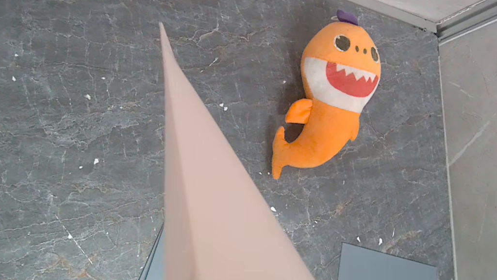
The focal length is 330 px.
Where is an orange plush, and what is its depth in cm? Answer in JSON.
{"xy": [339, 55], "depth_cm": 43.6}
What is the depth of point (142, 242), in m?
0.375
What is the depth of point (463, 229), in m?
0.676
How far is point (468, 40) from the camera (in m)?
0.697
